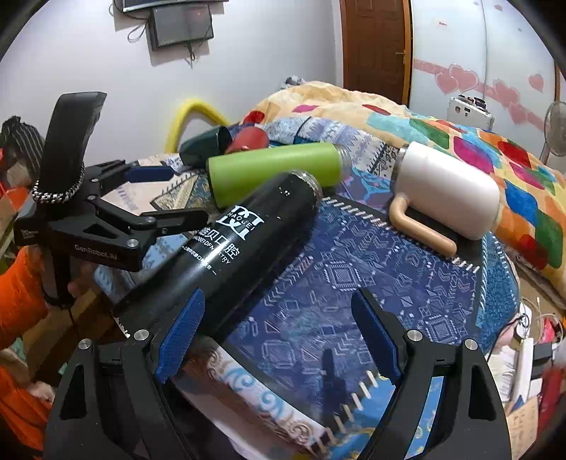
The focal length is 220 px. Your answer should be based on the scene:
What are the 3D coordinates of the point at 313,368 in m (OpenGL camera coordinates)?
(0.026, -0.094, -0.132)

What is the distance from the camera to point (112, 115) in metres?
0.803

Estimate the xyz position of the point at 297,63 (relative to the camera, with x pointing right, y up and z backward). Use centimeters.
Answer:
(20.6, 166.0, -164.5)

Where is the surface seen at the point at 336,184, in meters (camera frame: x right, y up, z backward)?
(0.080, 0.068, -0.280)

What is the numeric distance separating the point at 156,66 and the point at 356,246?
4.604ft

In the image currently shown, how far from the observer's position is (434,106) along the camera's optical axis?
129.5cm

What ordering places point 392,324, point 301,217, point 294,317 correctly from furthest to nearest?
point 301,217 > point 294,317 > point 392,324

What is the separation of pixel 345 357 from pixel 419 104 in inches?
85.43

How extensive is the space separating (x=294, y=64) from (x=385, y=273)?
220.2cm

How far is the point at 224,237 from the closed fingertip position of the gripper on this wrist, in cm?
5.3

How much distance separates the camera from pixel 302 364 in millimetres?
135

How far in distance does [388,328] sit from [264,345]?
10.0 cm

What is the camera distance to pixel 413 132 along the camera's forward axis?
0.464 m

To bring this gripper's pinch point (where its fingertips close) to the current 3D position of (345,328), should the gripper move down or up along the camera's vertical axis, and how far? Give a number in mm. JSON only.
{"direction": "down", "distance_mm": 36}

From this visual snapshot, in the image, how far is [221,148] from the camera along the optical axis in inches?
13.43

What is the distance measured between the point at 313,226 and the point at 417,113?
206.4 centimetres

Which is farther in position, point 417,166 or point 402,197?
point 402,197

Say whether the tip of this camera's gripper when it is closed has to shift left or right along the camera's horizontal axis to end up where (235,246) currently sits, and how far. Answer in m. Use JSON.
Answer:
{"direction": "left", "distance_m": 0.029}

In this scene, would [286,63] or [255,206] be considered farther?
[286,63]

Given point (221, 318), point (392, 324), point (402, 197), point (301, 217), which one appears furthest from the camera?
point (402, 197)

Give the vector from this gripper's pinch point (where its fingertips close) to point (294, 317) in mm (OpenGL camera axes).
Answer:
(13, -29, -34)

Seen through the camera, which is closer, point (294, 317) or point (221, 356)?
point (221, 356)

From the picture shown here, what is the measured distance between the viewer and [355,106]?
0.562m

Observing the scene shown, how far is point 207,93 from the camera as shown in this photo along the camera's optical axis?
1196mm

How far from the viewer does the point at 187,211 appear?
0.492ft

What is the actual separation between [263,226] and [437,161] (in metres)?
0.208

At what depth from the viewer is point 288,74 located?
1.643 metres
